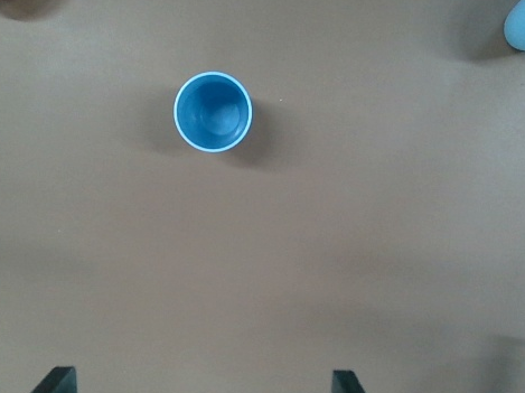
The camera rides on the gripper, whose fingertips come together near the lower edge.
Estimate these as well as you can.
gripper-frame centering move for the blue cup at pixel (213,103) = left: 1 centimetre, up: 16 centimetres
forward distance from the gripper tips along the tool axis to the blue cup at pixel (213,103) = 39 centimetres
